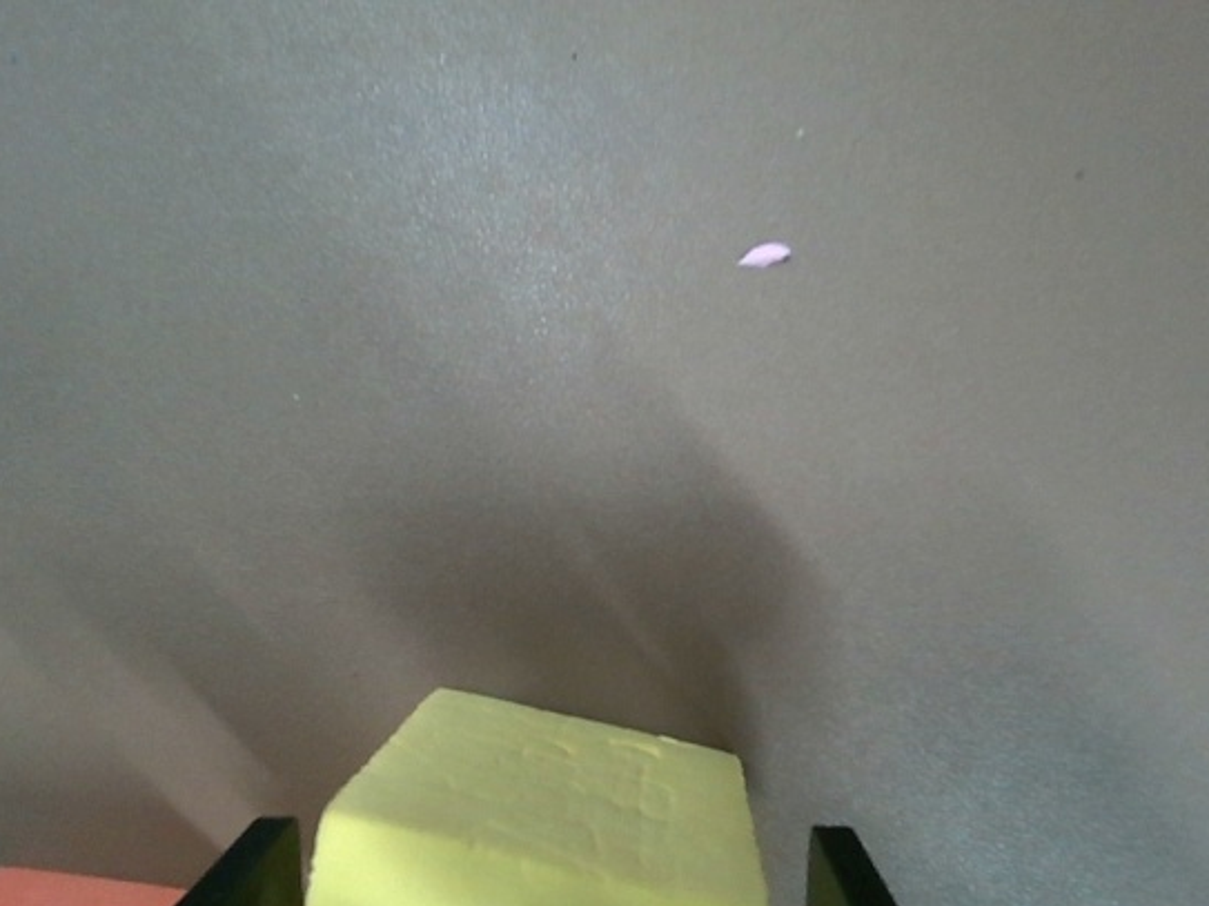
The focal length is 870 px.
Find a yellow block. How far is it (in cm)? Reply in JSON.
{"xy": [537, 895], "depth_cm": 11.7}
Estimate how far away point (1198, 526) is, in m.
0.163
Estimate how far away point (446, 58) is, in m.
0.157
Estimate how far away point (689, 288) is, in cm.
16.1
